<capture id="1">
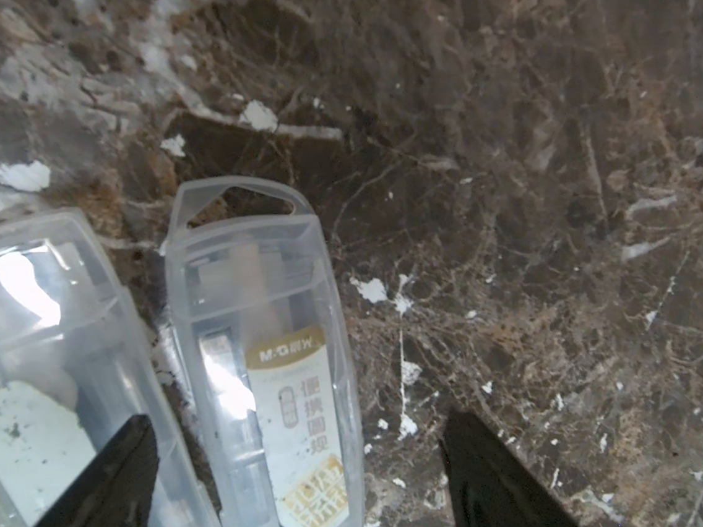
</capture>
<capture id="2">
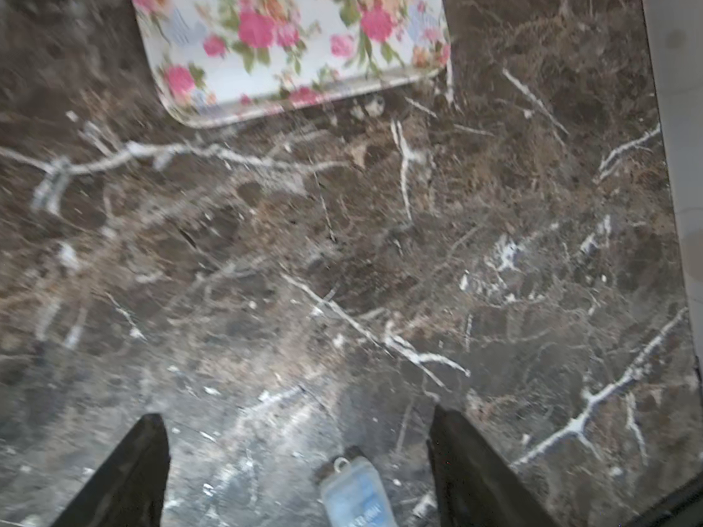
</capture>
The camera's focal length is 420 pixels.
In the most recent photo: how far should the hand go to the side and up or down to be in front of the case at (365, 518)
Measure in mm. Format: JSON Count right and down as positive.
{"right_mm": 46, "down_mm": 218}
